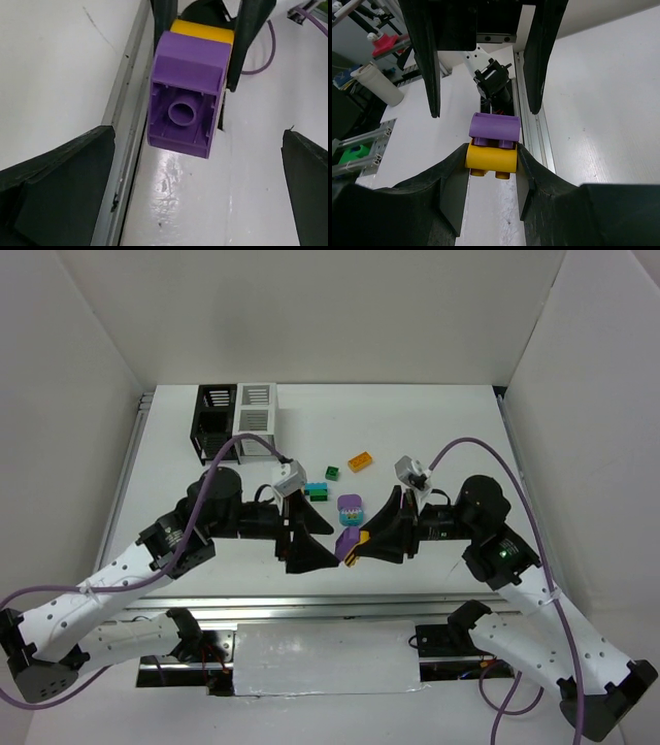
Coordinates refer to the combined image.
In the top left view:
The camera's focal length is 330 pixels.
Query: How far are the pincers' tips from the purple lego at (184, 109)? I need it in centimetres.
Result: roughly 1.6 cm
